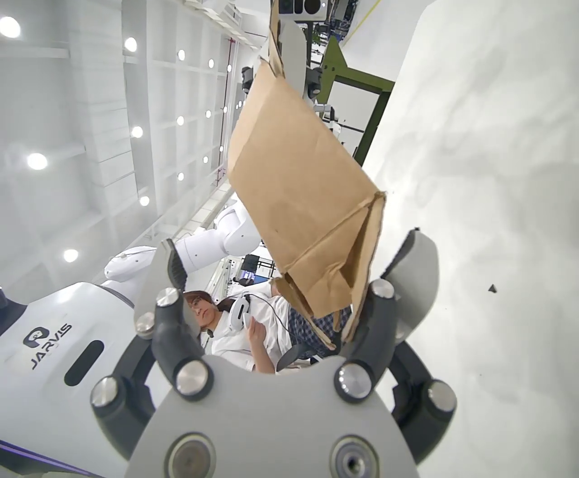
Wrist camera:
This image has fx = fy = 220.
- the surface at (56,233) or the surface at (444,49) farther away: the surface at (56,233)
- true distance the surface at (195,158) to the surface at (164,302): 619.8 centimeters
- the surface at (164,302) depth value: 7.9 centimeters
- the surface at (95,445) vs the surface at (82,151) nearer: the surface at (95,445)
- the surface at (195,158) depth from viewpoint: 550.0 centimeters
- real distance the surface at (331,246) to the surface at (444,49): 43.0 centimeters
- range to the surface at (331,246): 10.1 centimeters
